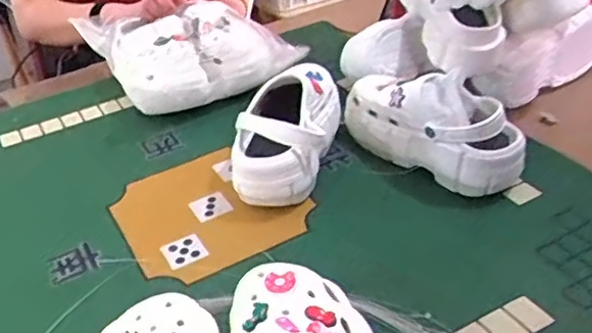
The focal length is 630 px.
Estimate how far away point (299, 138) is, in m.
0.766
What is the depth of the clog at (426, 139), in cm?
83.3
